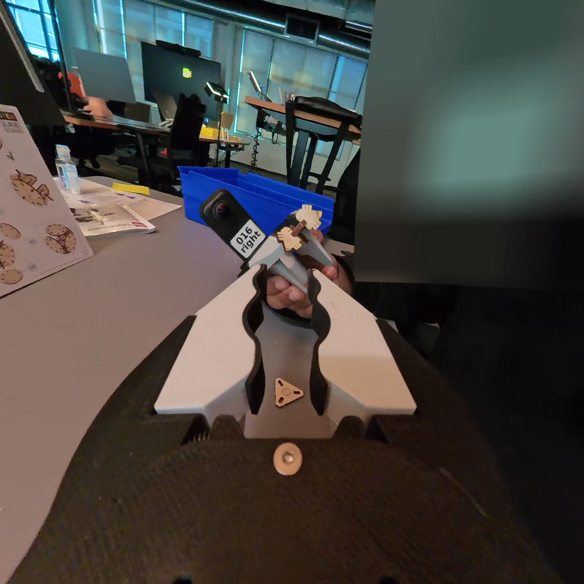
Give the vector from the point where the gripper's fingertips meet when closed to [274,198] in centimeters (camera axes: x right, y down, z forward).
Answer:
(-4.6, -23.3, 49.6)

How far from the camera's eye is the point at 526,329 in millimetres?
221

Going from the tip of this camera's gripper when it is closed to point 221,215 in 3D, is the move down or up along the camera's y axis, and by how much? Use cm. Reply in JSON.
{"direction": "up", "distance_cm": 7.4}

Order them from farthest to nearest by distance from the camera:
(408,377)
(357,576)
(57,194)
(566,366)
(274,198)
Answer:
1. (274,198)
2. (57,194)
3. (566,366)
4. (408,377)
5. (357,576)

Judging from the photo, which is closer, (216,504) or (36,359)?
(216,504)

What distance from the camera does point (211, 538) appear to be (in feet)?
0.132

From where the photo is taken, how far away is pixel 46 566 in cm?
4.0

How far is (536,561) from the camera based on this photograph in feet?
0.136

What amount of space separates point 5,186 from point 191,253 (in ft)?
0.686

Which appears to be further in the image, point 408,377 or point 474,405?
point 474,405

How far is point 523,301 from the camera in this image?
23.3 centimetres

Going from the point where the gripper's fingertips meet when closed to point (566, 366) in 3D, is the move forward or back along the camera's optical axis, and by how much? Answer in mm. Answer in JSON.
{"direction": "forward", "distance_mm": 36}

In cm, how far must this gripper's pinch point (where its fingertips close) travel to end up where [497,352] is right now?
22.3

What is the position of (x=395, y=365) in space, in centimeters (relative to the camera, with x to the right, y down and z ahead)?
(3.2, 2.3, 7.5)

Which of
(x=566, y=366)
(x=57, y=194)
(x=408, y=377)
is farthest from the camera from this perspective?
(x=57, y=194)

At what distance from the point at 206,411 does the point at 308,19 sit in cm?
696.6

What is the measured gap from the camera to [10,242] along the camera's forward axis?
0.830 feet

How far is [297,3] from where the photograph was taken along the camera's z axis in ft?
12.548

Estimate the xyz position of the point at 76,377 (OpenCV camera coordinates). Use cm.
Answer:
(-17.1, 6.8, 19.4)

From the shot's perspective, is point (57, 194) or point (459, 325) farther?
point (57, 194)

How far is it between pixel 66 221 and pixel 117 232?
9.0cm

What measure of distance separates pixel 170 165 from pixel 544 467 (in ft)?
8.203

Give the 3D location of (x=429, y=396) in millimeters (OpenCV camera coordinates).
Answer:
(37, 28, 67)

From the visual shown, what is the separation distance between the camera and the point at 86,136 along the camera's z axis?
1.923 meters

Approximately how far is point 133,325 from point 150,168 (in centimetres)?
232.1

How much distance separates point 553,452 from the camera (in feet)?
0.559

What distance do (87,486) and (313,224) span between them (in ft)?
0.477
